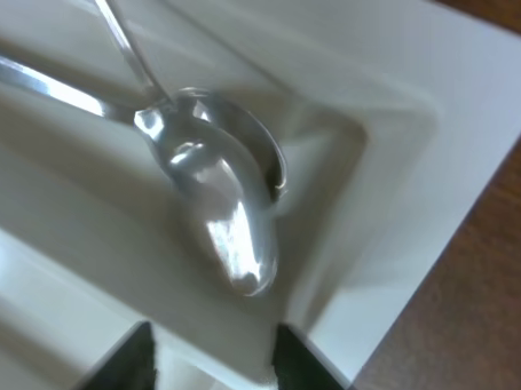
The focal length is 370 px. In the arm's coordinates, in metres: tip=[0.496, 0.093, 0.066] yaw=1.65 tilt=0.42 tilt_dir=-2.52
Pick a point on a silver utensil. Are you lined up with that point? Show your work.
Silver utensil: pixel (200, 130)
Going straight down, the gripper lands at: (242, 284)
Gap right in the image ≈ -0.017 m
Gap up in the image ≈ 0.061 m
Image right, in the arm's axes = (cos(yaw), sin(yaw)) = (cos(1.65), sin(1.65)) = (-0.079, 0.997)
Image up, in the arm's axes = (-sin(yaw), cos(yaw)) = (-0.997, -0.079)
Move = gap right · image right + gap up · image up = -0.017 · (-0.079, 0.997) + 0.061 · (-0.997, -0.079) = (-0.059, -0.022) m
Target = tip + move = (0.496, 0.093) + (-0.059, -0.022) = (0.437, 0.071) m
Distance to move = √((-0.059)² + (-0.022)²) = 0.063 m
Lined up (within 0.02 m)? 0.063 ≥ 0.02, so no
